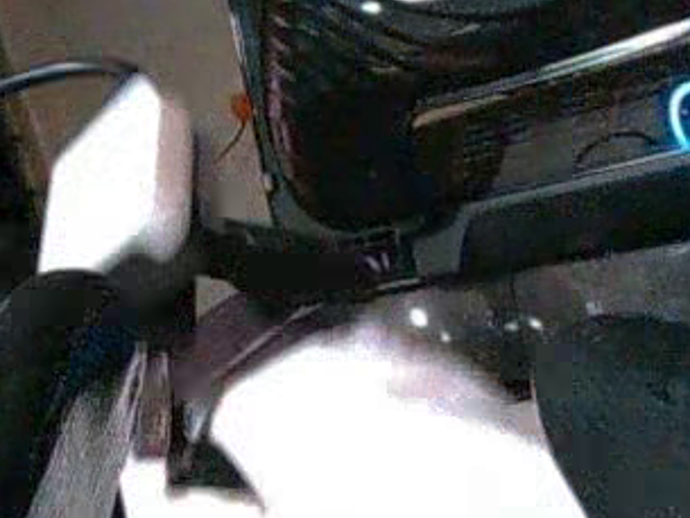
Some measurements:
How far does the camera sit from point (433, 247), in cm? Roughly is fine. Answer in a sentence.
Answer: Along the camera's viewing axis, point (433, 247) is 63 cm out.
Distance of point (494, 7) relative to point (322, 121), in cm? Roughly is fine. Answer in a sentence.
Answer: Going straight from point (322, 121) to point (494, 7) covers 14 cm.
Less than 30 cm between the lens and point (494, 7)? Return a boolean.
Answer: False
